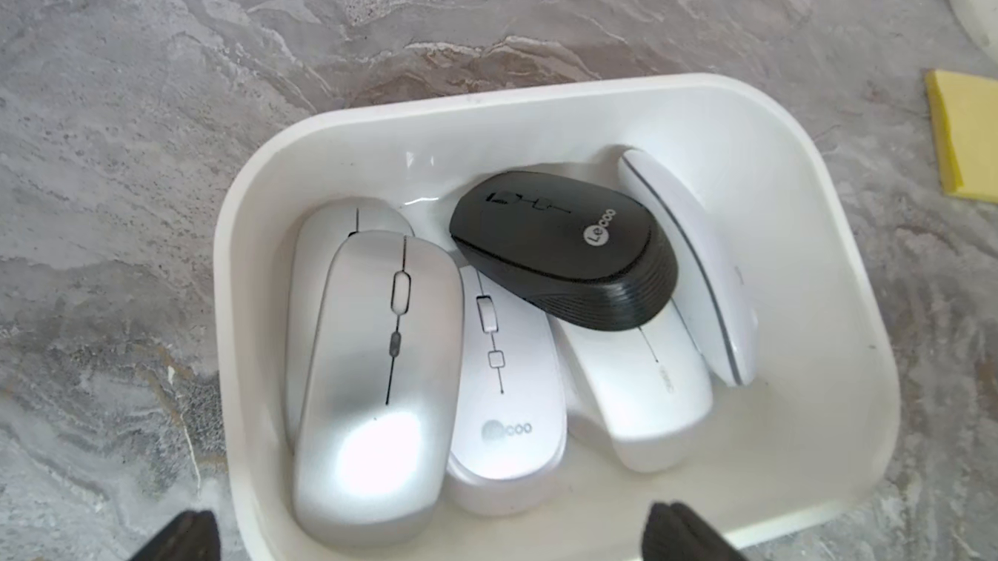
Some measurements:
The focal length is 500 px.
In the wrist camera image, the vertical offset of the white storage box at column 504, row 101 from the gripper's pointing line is 2 in up.
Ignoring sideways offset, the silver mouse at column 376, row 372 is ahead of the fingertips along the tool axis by 3 in.
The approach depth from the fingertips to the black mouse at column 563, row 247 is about 4 in.
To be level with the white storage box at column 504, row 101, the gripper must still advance 5 in.
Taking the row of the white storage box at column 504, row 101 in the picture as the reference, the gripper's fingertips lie below it.
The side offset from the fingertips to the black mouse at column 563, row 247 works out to 2 in to the right.
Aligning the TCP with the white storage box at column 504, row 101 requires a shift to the right.
